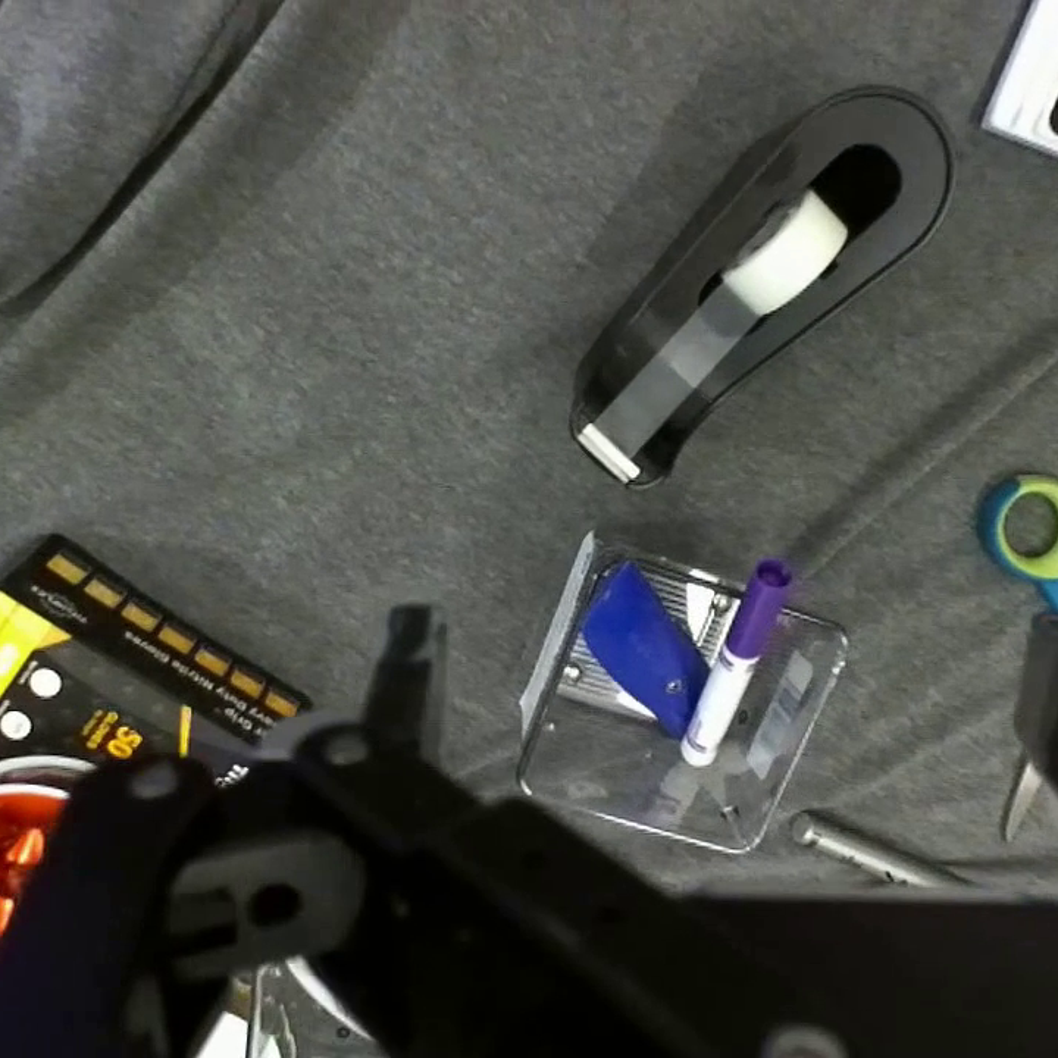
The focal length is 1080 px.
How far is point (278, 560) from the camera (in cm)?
45.5
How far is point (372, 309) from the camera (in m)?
0.429
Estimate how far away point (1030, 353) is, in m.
0.451
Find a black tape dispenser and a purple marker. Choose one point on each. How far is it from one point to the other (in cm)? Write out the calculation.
Black tape dispenser: pixel (820, 210), depth ~ 37.2 cm
Purple marker: pixel (761, 604), depth ~ 36.8 cm
Offset in the image plane ~ 13.7 cm
Depth offset = 37.2 - 36.8 = 0.4 cm
Straight-line distance = sqrt(offset in the image plane**2 + depth offset**2) = sqrt(13.7**2 + 0.4**2) = 13.7 cm
